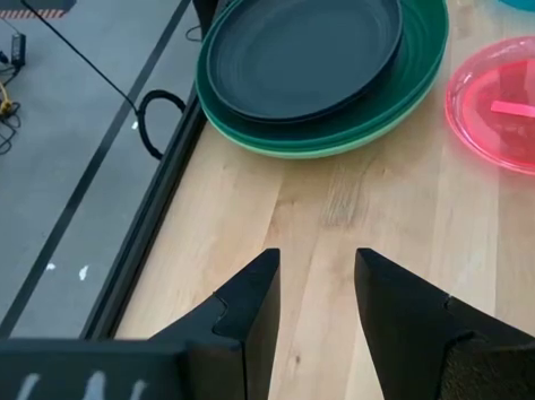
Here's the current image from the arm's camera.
1. Give the two-axis move, ignoring depth, that centers the gripper on the dark green plate seen at <381, 103>. Round it.
right by 7 cm and up by 3 cm
2. up/down in my cam frame to face the black plate seen at <301, 51>
up
